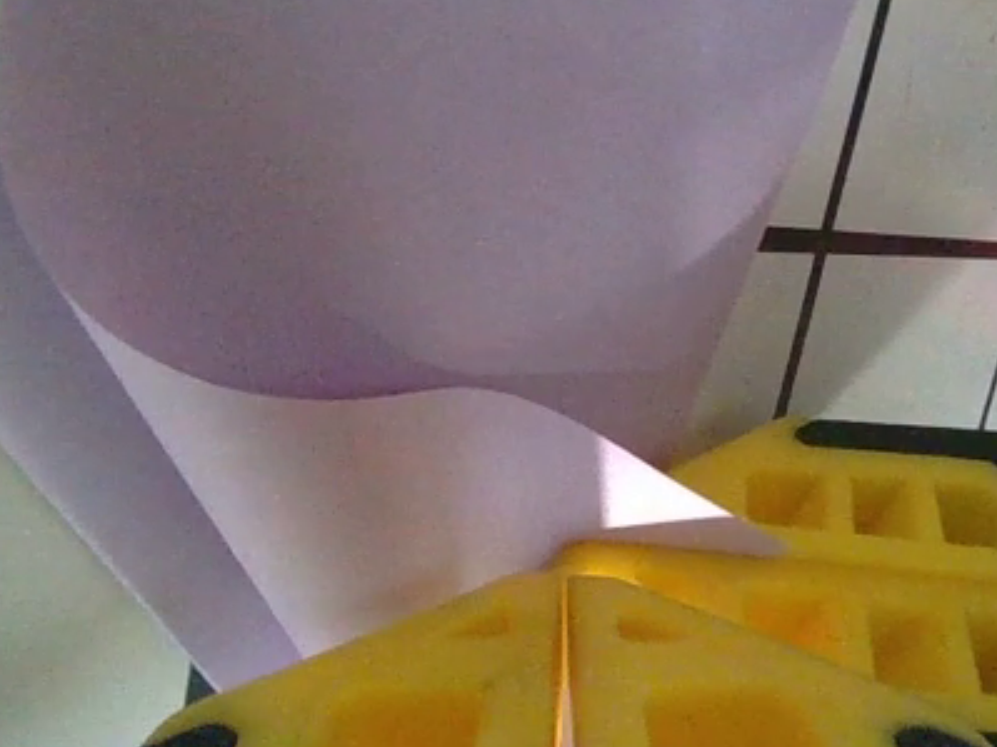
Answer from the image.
The sheet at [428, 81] is located 0.05 metres from the end effector's fingertips.
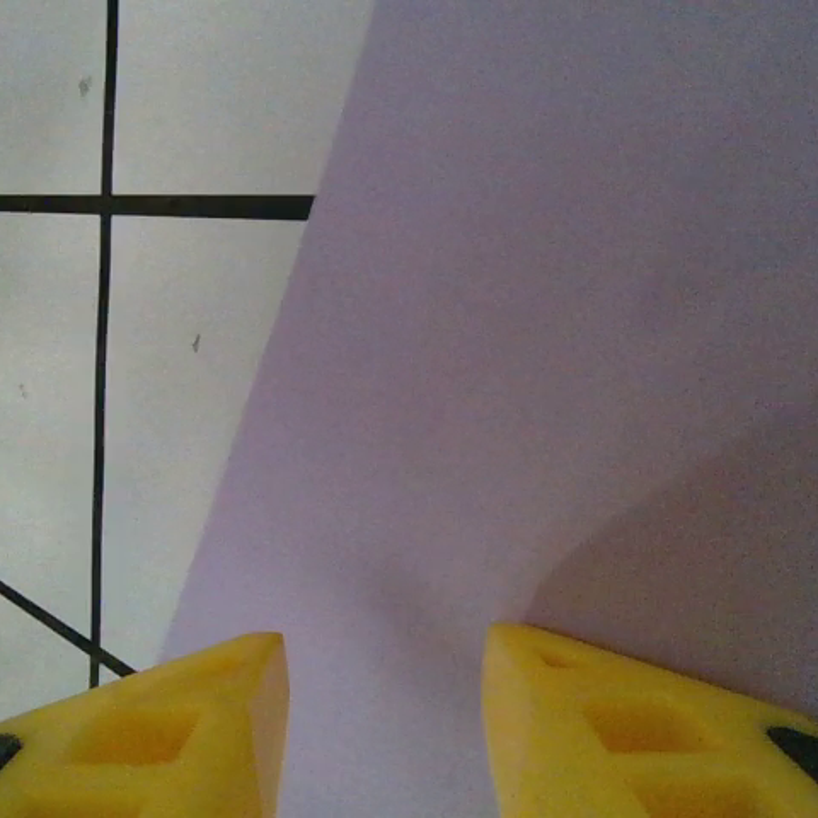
The paper at [544, 307] is located 0.05 metres from the end effector's fingertips.
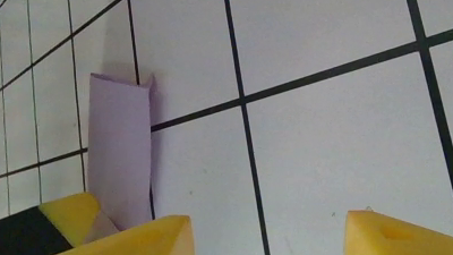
The paper at [119, 135] is located 0.25 metres from the end effector's fingertips.
